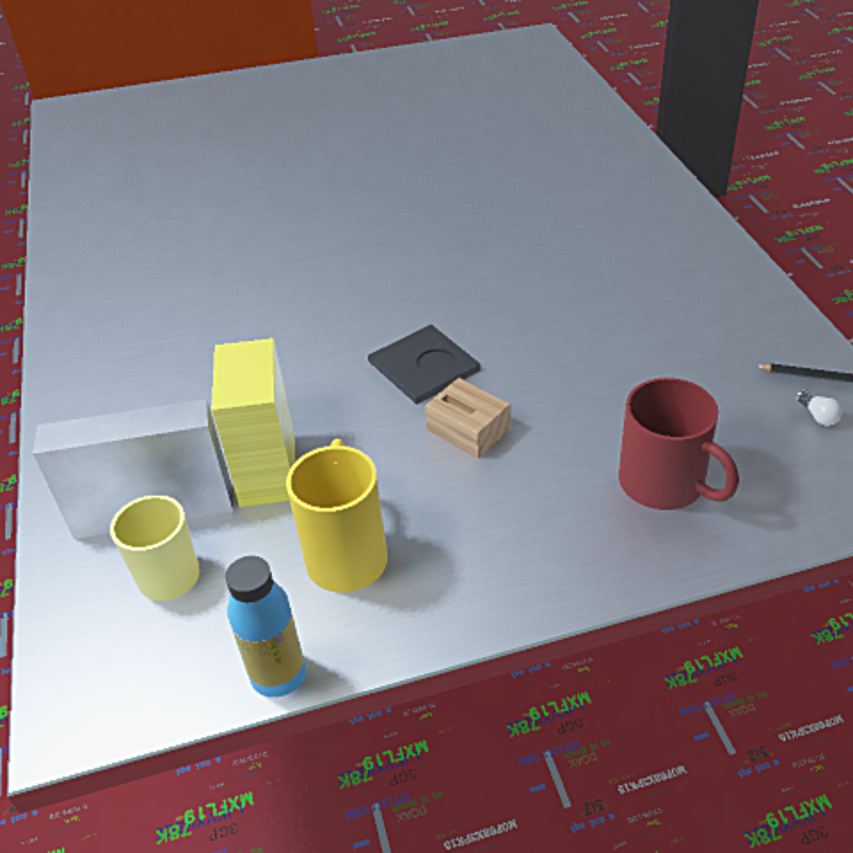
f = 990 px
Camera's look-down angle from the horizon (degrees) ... 44
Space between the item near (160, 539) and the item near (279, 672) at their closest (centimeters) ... 9.0
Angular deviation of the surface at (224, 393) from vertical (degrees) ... 90
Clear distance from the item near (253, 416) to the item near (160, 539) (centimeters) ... 5.9
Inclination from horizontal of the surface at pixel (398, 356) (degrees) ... 0
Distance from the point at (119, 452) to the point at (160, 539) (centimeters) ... 8.1
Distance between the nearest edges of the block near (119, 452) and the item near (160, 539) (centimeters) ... 3.1
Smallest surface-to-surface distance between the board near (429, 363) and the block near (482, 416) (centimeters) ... 2.4
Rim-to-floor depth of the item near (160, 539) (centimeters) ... 6.5
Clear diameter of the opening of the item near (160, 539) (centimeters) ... 5.1
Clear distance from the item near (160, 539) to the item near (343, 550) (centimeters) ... 8.4
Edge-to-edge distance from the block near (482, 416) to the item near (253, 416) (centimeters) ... 12.4
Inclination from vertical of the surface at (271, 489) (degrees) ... 0
